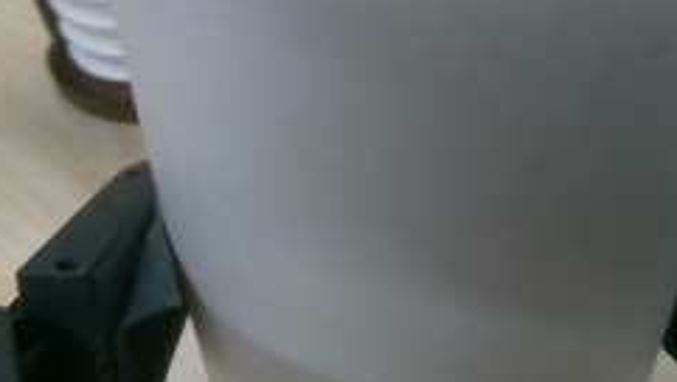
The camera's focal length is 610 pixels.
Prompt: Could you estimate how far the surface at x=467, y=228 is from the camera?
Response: The surface at x=467, y=228 sits about 2.0 inches away.

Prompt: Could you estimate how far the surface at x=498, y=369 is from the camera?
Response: The surface at x=498, y=369 sits about 2.4 inches away.

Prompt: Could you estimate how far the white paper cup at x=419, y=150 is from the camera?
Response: The white paper cup at x=419, y=150 sits about 1.8 inches away.

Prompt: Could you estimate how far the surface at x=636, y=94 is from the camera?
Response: The surface at x=636, y=94 sits about 1.8 inches away.

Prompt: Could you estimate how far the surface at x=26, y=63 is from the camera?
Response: The surface at x=26, y=63 sits about 10.9 inches away.

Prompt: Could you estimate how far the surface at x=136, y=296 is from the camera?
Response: The surface at x=136, y=296 sits about 2.8 inches away.

